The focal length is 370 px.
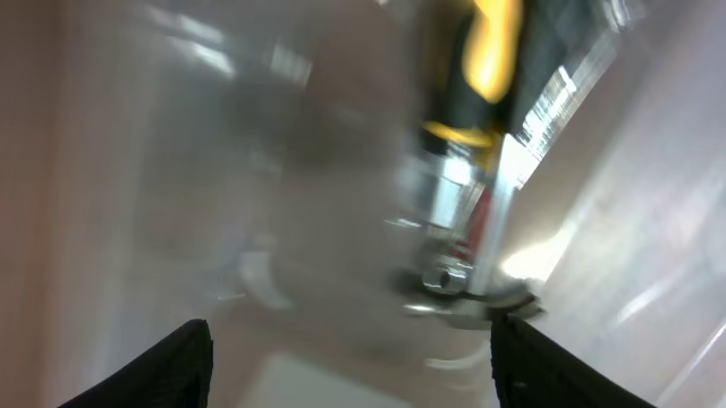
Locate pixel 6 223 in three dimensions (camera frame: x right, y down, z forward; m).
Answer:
(-0.247, 0.013, 0.250)

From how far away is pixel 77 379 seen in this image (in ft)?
0.908

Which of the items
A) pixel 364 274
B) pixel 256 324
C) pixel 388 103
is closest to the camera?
pixel 388 103

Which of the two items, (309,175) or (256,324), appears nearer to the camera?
(309,175)

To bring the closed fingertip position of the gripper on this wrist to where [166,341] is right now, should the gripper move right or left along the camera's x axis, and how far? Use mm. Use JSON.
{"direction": "left", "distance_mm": 42}

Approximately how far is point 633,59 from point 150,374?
219 millimetres

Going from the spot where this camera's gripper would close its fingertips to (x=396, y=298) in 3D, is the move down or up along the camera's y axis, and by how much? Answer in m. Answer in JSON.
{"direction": "down", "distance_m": 0.022}

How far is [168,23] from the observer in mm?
199

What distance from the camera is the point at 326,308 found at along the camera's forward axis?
228mm

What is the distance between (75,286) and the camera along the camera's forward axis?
25.5 cm

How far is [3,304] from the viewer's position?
26.9 cm

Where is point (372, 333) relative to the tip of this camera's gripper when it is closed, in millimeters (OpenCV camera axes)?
(5, 46, 132)

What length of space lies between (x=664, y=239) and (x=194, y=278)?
0.272 meters

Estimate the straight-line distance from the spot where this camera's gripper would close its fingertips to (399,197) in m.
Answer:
0.116

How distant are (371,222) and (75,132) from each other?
7.53 inches

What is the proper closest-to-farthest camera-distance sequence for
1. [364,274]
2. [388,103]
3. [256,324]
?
[388,103] → [364,274] → [256,324]

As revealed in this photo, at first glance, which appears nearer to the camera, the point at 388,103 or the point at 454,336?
the point at 388,103

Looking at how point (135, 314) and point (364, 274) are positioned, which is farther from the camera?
point (135, 314)

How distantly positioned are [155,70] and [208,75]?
0.032 meters

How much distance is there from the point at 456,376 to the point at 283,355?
112mm

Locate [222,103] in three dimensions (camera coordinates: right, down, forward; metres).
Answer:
(-0.080, -0.056, 0.205)

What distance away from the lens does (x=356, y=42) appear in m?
0.186

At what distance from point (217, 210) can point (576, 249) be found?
206mm

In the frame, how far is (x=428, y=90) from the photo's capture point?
0.612 ft

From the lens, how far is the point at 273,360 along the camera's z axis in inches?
9.65

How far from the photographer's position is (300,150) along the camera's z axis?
204 millimetres

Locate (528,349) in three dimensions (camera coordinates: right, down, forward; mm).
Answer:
(35, 31, 79)
